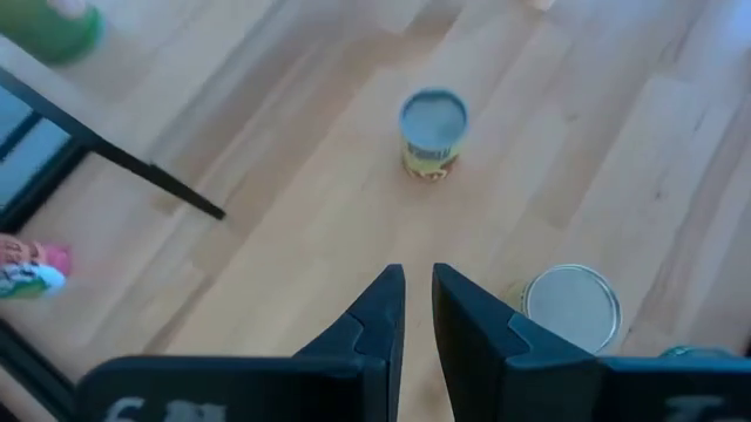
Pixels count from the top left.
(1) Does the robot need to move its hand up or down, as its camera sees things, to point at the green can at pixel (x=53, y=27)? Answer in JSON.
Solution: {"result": "up"}
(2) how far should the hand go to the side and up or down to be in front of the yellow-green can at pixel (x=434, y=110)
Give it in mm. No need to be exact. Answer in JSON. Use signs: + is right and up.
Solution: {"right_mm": 42, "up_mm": 25}
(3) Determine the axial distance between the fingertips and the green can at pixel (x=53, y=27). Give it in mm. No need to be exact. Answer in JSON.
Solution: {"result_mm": 231}
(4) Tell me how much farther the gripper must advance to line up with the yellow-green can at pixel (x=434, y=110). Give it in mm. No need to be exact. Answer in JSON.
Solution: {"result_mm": 274}
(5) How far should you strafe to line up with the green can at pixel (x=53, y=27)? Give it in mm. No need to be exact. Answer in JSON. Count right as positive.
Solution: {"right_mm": -266}
